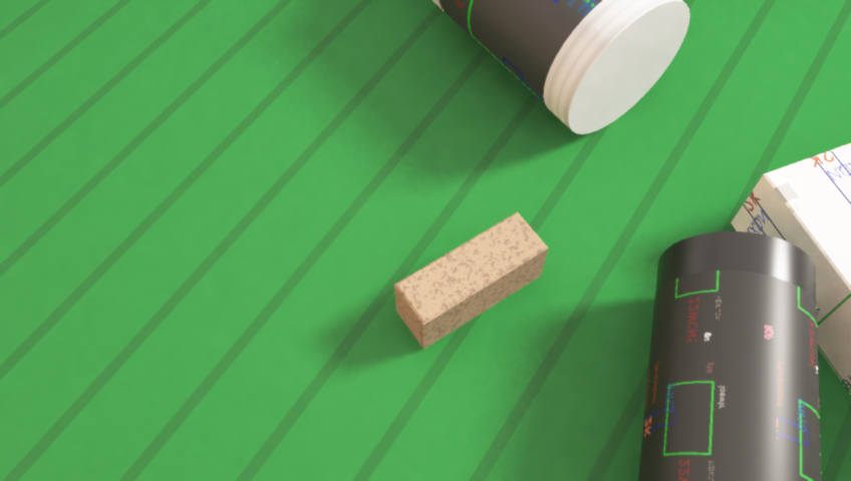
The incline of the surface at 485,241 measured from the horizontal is 0°.
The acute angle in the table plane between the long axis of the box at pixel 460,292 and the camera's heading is 57°.
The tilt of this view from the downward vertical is 30°.
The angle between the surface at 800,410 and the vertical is 60°.
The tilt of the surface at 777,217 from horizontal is 90°.
